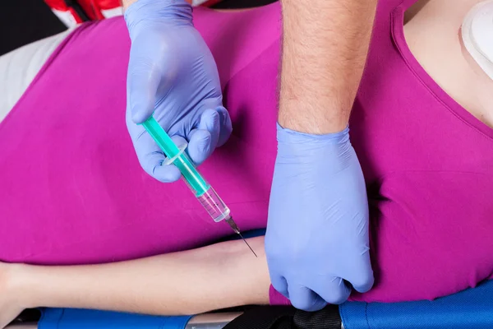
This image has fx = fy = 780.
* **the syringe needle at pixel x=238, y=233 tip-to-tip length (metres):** 0.041
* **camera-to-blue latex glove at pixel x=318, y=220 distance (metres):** 0.621
